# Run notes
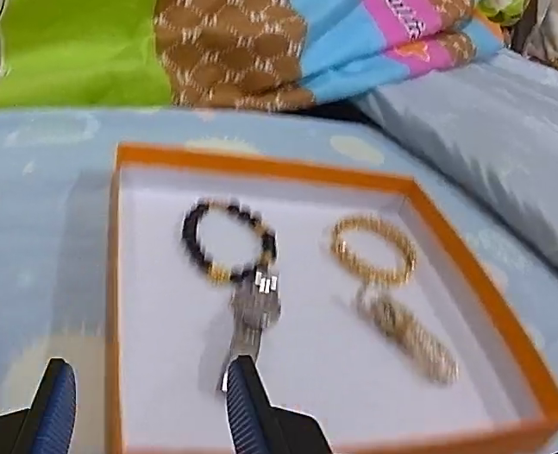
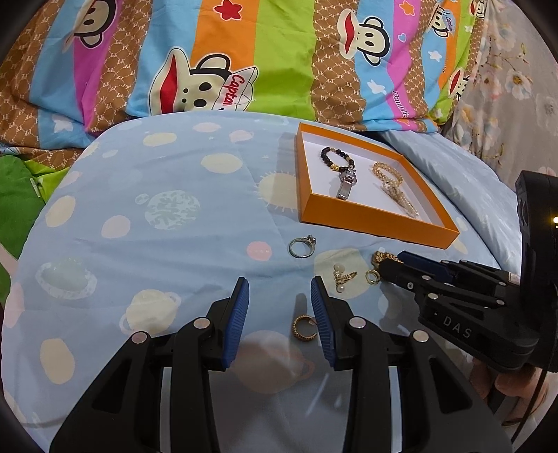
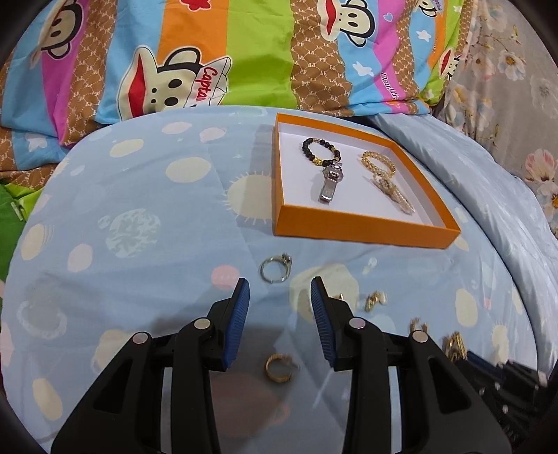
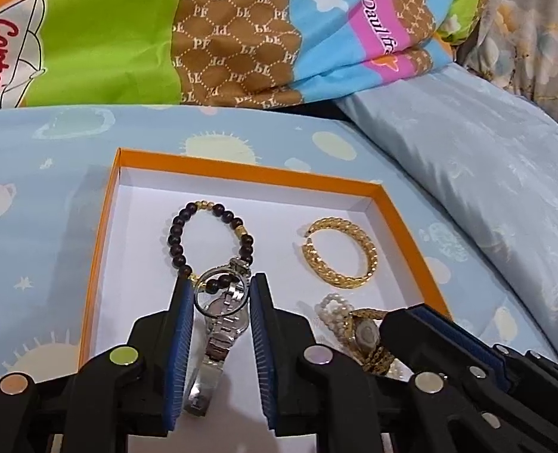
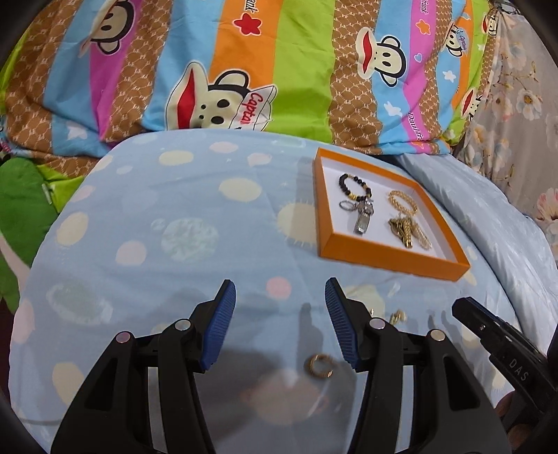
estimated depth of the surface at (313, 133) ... 41.1 centimeters.
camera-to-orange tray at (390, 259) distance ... 18.4 centimeters.
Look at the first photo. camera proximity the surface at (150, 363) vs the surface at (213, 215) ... The surface at (150, 363).
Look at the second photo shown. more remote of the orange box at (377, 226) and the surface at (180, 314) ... The orange box at (377, 226).
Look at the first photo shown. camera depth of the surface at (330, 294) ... 28.5 centimeters.
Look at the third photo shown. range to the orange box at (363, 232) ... 16.4 centimeters.
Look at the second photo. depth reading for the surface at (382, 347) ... 6.0 centimeters.
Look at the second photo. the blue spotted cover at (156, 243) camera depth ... 14.5 centimeters.
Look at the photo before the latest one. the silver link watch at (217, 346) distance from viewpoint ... 16.7 centimeters.
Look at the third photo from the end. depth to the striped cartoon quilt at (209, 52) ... 28.1 centimeters.
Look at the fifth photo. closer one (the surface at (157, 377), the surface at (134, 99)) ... The surface at (157, 377).
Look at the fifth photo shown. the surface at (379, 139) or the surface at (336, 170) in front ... The surface at (336, 170).
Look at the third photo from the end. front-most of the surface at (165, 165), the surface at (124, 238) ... The surface at (124, 238).
